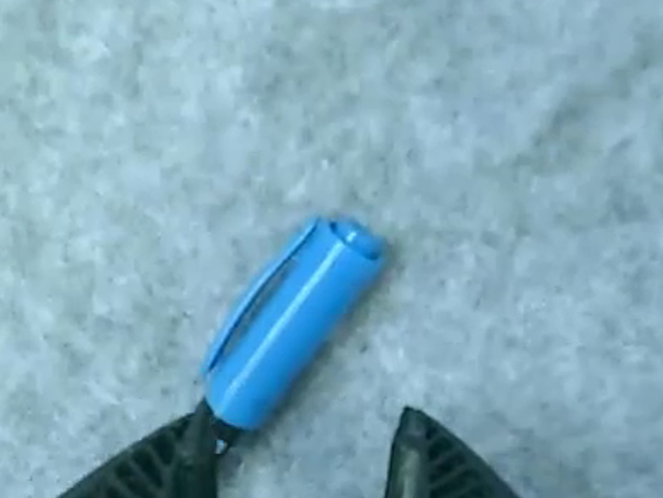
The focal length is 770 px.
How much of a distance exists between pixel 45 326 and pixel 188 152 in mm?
45

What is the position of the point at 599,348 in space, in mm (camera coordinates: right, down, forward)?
(46, 17, 137)

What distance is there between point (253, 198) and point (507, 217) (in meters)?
0.04

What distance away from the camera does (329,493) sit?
14.8 cm

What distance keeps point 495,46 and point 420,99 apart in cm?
1.4

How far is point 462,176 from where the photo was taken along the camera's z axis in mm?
131

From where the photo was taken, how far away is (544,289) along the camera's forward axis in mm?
135

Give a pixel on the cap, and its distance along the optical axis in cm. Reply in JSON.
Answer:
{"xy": [288, 321], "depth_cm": 12.8}

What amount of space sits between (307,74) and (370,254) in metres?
0.03

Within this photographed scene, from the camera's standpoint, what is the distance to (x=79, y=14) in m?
0.13

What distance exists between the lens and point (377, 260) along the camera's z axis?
5.01 inches

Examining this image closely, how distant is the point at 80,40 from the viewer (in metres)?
0.13

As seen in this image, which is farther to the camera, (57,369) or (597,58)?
(57,369)

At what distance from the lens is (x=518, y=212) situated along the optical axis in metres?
0.13

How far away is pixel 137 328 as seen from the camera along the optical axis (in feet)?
0.47

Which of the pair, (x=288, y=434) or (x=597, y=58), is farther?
(x=288, y=434)

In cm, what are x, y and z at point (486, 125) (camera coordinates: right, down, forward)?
(2.5, -2.0, 12.8)

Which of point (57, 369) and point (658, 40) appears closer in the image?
point (658, 40)
